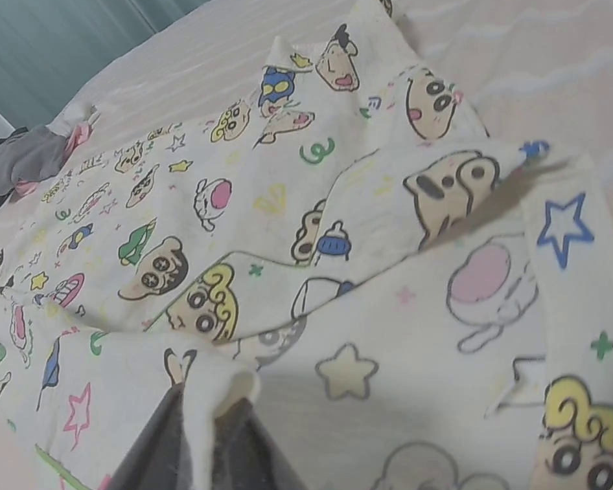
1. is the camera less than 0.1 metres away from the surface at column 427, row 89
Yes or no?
no
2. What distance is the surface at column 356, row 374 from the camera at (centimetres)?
approximately 13 centimetres
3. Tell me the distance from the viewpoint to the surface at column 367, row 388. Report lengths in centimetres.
approximately 13 centimetres
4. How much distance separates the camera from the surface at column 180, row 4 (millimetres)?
approximately 1272 millimetres
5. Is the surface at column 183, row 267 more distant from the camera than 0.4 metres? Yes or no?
no
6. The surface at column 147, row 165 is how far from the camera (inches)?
approximately 13 inches
